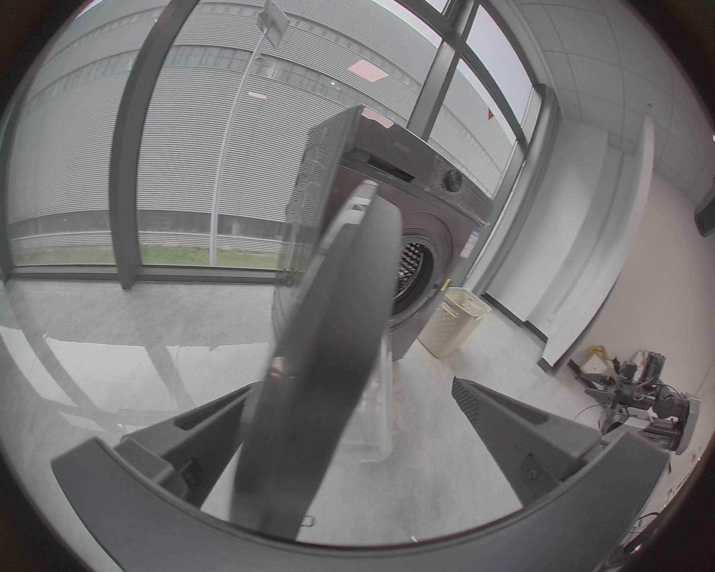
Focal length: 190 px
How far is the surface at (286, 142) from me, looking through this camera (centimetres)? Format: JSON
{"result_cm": 80.1}

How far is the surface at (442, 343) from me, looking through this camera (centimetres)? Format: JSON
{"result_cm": 102.0}

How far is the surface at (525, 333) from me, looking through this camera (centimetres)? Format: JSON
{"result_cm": 194.5}

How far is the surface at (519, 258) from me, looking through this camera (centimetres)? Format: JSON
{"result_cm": 203.7}

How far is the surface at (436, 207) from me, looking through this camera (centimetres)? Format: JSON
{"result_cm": 46.1}

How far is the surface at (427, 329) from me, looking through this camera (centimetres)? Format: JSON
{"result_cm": 110.5}

